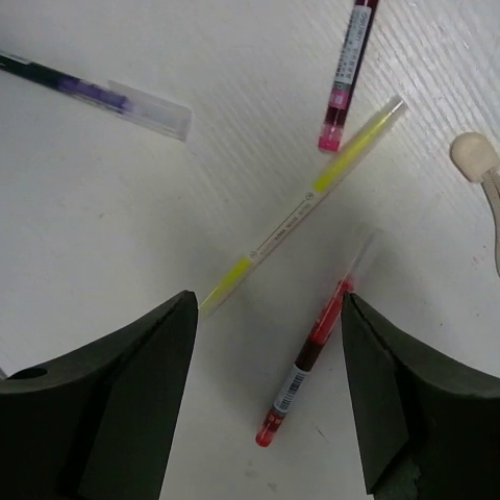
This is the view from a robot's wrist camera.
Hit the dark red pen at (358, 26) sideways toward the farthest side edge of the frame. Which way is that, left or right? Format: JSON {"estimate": "left"}
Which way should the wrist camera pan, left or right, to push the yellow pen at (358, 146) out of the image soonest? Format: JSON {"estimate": "left"}
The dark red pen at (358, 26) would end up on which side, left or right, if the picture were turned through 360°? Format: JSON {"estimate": "right"}
